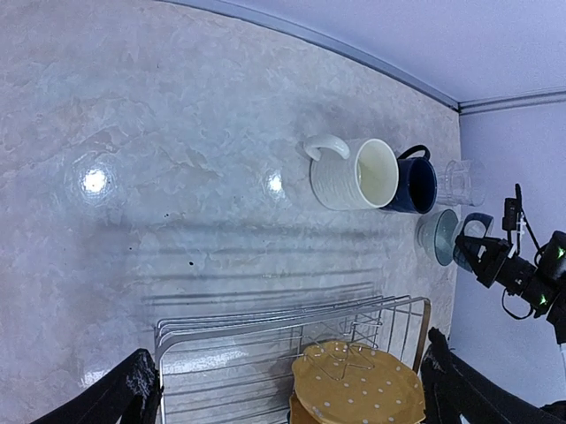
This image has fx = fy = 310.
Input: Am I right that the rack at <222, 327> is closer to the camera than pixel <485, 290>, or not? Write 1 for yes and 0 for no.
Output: 1
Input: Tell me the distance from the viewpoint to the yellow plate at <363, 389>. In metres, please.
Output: 0.37 m
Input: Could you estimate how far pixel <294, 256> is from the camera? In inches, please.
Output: 17 in
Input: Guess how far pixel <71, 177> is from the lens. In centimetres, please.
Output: 27 cm
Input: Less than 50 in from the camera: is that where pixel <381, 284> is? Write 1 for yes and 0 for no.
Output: 1
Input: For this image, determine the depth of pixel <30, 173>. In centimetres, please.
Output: 25 cm
